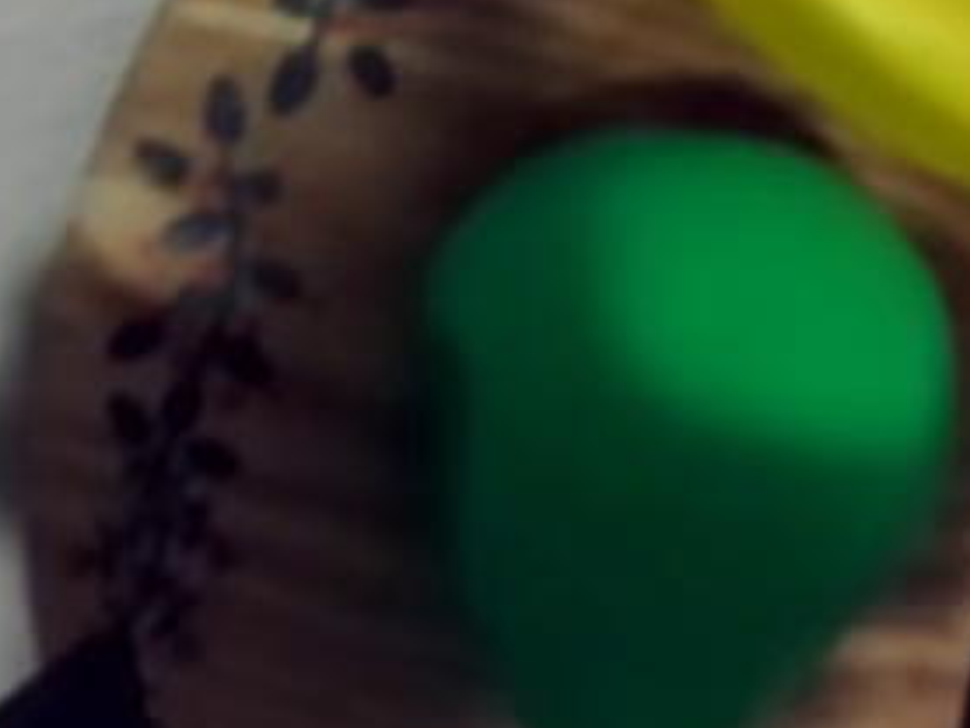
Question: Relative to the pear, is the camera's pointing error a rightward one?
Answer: no

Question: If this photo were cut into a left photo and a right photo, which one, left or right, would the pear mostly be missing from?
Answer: left

